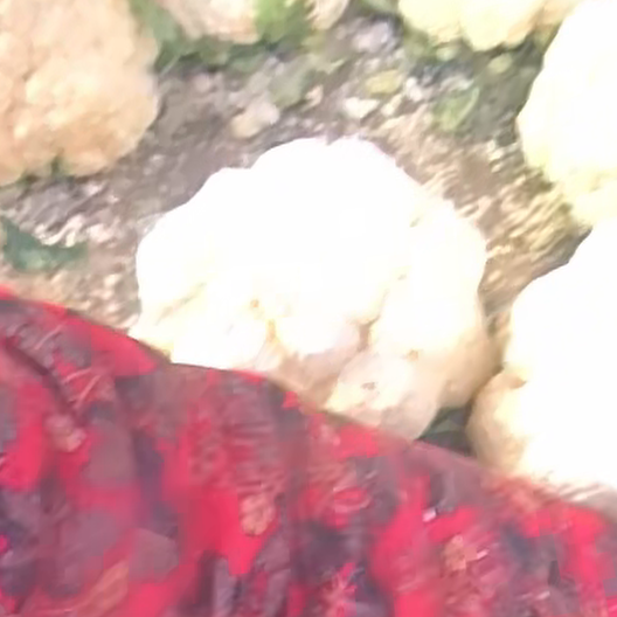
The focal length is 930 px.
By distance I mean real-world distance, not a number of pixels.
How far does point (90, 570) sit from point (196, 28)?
0.53m

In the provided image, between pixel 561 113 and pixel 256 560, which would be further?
pixel 561 113

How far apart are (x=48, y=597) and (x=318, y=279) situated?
0.777 feet

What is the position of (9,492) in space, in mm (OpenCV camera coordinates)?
(-70, 43, 218)

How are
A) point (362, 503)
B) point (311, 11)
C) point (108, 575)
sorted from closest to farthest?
point (108, 575) < point (362, 503) < point (311, 11)

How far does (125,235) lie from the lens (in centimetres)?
64.3

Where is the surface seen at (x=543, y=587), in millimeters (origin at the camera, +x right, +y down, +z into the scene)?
(79, 94, 316)

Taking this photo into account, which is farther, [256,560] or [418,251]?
[418,251]

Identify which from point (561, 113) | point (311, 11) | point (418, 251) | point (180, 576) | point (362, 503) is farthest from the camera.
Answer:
point (311, 11)

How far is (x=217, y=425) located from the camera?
11.34 inches

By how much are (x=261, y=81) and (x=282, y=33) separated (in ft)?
0.13

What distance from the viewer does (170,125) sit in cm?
70.9

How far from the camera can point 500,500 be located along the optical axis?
33.7 cm

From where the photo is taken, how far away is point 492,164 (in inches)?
27.22

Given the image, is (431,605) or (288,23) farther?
(288,23)

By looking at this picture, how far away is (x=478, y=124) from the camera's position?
0.71m

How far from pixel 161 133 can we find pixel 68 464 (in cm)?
50.1

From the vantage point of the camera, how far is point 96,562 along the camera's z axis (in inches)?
9.08

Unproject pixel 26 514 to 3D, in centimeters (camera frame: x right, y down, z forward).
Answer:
(-6.7, 4.9, 21.9)

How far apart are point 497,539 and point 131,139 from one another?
1.399ft

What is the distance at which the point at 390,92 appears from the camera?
2.370 feet

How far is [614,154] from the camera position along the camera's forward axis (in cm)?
56.4

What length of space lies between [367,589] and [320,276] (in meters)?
0.18
